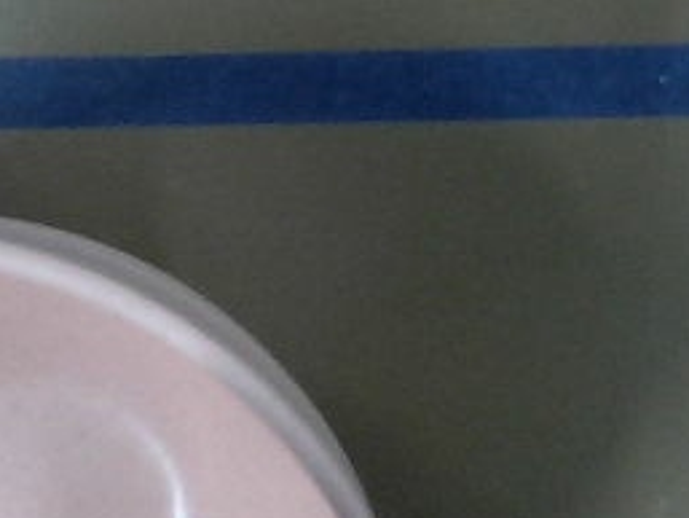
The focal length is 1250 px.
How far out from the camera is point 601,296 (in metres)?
0.178

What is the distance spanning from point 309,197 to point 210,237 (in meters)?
0.015

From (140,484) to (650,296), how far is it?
0.077m

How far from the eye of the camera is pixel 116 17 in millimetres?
166

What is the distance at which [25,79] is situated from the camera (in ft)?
0.552

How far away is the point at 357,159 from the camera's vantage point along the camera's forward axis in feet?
0.563

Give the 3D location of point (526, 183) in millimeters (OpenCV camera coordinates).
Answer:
(25, -10, 173)

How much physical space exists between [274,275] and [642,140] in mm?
54

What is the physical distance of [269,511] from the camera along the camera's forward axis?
172 millimetres

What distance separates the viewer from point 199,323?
163 mm

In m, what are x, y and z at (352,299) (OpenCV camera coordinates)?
(0.001, 0.006, 0.178)

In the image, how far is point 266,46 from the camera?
16.7 cm

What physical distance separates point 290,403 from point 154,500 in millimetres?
35

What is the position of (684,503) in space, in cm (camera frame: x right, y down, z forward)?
(5.0, 3.6, 18.7)

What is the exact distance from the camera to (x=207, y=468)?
17.6cm

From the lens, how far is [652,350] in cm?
18.0

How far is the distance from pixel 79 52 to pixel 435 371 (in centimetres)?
6.8

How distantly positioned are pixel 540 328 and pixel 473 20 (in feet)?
0.148
